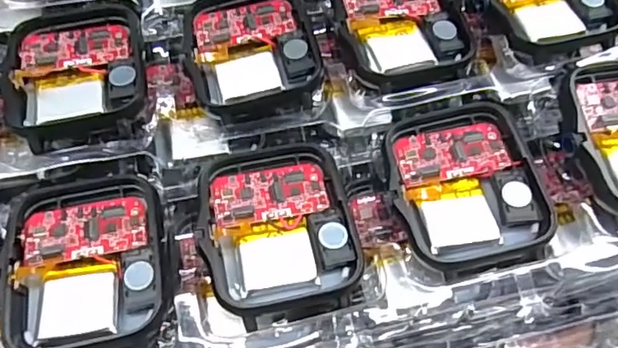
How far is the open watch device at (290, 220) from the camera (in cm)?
13.8
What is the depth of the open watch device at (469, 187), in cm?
14.2
